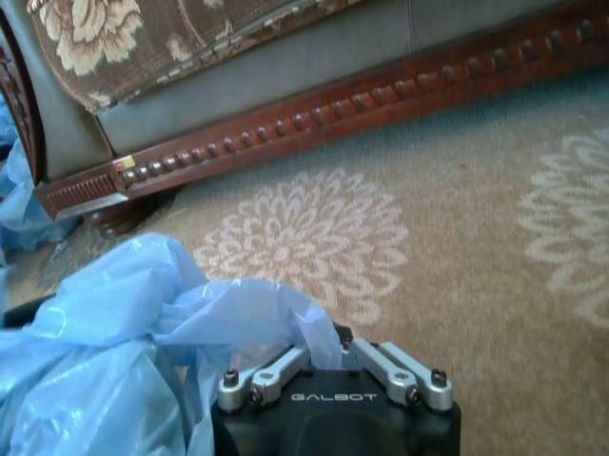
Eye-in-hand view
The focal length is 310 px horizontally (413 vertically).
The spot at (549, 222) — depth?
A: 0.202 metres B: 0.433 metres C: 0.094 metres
B
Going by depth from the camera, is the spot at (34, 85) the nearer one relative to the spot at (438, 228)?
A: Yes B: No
B
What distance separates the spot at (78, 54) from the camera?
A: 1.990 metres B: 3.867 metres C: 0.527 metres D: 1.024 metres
C
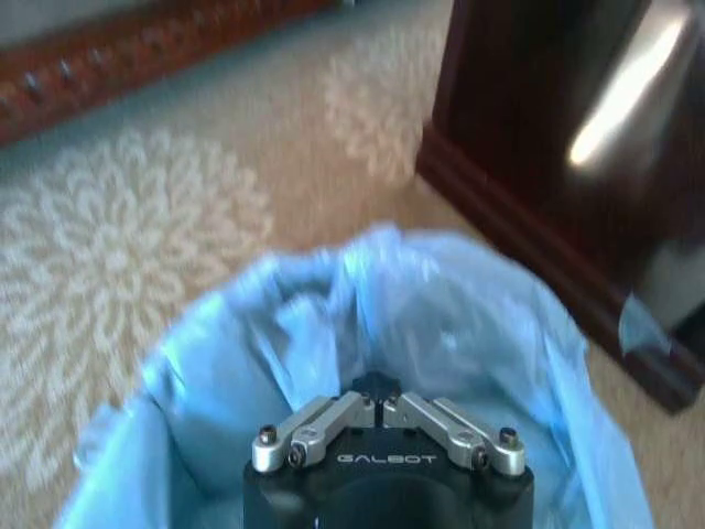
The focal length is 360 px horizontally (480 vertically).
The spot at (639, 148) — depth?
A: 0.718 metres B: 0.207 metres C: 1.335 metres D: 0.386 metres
D
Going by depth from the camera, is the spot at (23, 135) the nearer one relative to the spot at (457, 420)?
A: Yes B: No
B
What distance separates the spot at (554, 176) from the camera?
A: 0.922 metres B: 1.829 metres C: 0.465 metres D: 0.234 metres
C
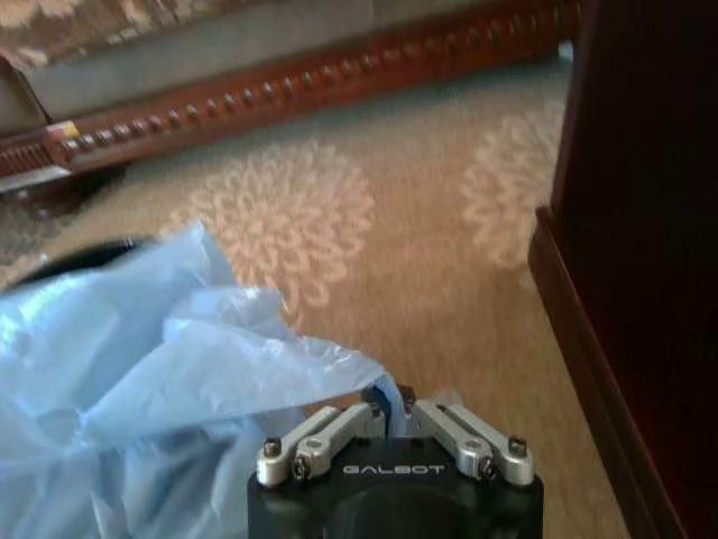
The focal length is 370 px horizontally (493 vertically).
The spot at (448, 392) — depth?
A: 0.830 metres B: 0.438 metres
B
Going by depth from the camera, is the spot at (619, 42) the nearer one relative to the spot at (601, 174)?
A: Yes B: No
A
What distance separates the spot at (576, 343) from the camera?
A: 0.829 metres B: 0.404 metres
B
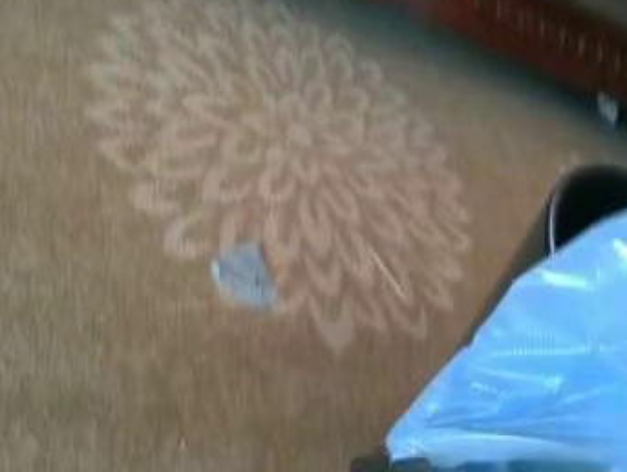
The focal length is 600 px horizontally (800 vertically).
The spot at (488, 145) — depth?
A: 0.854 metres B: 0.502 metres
A
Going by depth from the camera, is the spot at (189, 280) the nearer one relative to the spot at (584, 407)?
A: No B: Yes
A
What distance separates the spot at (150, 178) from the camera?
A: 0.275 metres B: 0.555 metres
B
